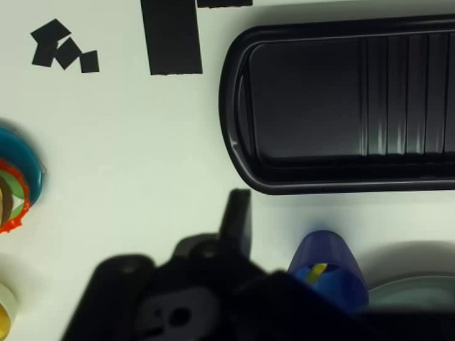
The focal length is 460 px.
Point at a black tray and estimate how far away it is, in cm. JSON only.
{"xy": [371, 104], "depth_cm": 41.7}
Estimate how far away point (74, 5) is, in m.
0.42
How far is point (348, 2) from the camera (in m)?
0.40
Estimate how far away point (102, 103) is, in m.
0.44
